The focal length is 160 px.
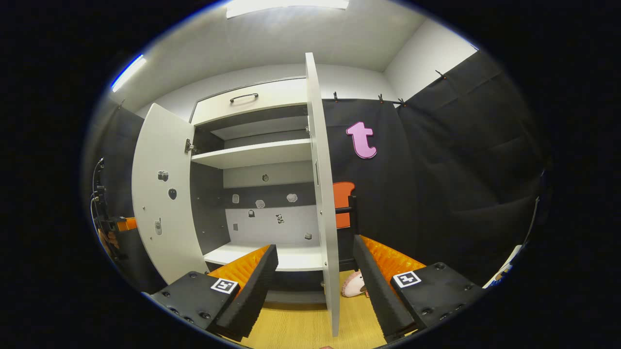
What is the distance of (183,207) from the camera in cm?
32.1

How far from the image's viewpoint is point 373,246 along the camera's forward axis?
4.50 inches

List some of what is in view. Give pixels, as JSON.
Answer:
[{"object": "wooden floor", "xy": [301, 325]}]

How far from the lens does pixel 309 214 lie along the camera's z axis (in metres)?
0.60

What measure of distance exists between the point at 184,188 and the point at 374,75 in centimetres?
191.0

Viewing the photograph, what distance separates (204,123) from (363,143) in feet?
2.24

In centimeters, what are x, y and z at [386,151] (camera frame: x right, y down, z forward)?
(37.7, -15.0, 70.6)

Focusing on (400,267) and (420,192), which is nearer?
(400,267)

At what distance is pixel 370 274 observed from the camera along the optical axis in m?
0.08

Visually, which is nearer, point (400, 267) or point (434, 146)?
point (400, 267)

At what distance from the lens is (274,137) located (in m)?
0.61

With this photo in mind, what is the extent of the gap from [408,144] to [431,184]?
0.960 feet

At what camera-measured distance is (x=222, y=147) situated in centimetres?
58.5

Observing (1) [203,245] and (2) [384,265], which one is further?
(1) [203,245]

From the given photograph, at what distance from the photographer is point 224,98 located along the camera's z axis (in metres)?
0.38

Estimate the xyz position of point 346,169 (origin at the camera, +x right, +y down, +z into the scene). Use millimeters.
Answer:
(156, -45, 682)

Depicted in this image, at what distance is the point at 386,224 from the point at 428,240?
0.33 m

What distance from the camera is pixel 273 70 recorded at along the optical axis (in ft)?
4.07
